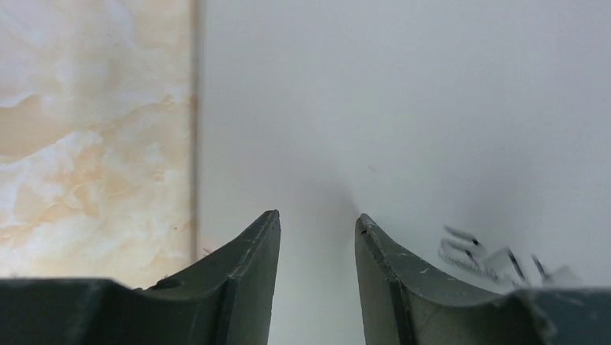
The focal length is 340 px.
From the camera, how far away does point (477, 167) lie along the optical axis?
0.368ft

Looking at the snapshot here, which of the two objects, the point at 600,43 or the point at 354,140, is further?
the point at 354,140

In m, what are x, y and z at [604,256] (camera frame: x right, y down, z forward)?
(0.089, 0.025, 0.097)

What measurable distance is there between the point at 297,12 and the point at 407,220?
0.095 metres

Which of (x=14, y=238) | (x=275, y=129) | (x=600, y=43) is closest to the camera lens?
(x=600, y=43)

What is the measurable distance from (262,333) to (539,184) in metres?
0.097

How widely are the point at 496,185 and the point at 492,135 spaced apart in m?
0.017

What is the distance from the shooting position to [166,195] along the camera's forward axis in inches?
9.43

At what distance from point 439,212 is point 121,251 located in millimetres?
201

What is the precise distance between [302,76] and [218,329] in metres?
0.109

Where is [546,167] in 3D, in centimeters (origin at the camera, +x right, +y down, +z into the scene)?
(7.4, -0.1, 10.1)

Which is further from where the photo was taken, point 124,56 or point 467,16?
point 124,56

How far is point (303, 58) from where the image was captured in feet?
0.468

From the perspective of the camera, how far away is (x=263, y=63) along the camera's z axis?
6.11 inches

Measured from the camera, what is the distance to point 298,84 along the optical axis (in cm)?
14.6

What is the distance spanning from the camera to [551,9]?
9.5cm

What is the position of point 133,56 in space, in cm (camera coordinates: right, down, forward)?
(-10.1, -6.8, 20.3)

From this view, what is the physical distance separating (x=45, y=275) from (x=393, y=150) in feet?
0.664

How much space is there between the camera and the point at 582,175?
9.7 cm

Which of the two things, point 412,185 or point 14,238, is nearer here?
point 412,185

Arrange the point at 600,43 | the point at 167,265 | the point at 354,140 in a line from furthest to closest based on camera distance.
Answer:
the point at 167,265 → the point at 354,140 → the point at 600,43

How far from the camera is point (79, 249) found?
204 millimetres

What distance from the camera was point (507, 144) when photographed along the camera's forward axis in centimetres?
10.7
